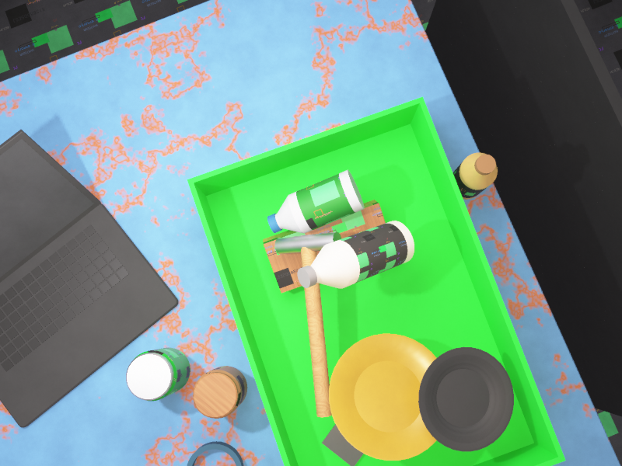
Out of the jar at pixel (158, 373) and pixel (295, 182), closest to the camera is the jar at pixel (158, 373).
Pixel (207, 22) sits deeper in the scene than the bottle at pixel (475, 174), by 0.17 m.
The depth of the plate at pixel (466, 399) is 1.06 m.
